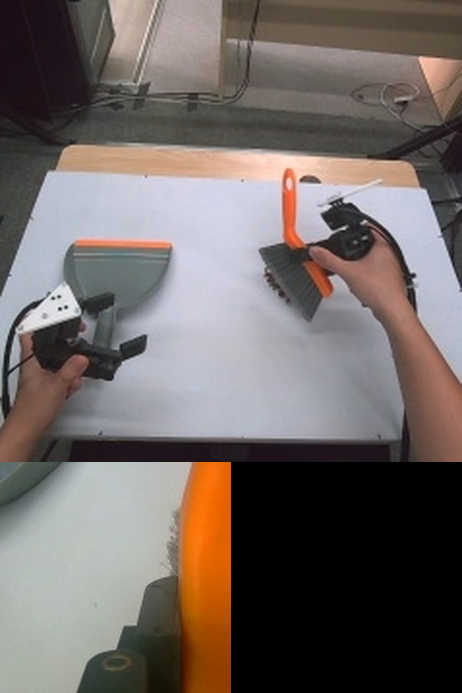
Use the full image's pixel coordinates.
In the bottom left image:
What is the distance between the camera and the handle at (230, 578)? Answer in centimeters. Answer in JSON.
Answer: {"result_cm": 8}
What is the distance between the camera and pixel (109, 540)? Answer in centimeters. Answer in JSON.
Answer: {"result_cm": 25}
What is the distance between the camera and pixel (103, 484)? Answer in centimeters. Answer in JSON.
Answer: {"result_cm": 27}
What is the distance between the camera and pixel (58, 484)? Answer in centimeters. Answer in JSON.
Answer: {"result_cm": 29}
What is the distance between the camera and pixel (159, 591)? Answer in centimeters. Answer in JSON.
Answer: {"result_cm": 10}
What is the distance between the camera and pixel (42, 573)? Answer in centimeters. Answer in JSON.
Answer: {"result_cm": 27}
